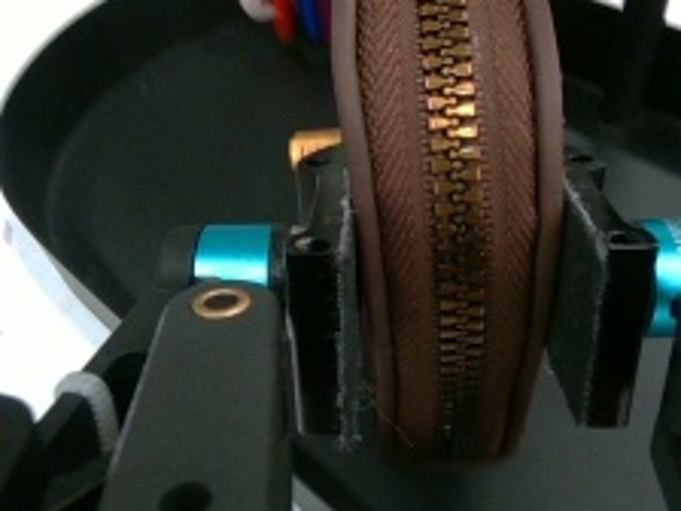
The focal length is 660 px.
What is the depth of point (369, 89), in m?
0.090
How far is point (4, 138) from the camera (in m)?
0.172
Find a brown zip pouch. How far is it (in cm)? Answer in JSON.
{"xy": [448, 77], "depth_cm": 8.7}
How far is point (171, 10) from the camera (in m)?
0.229
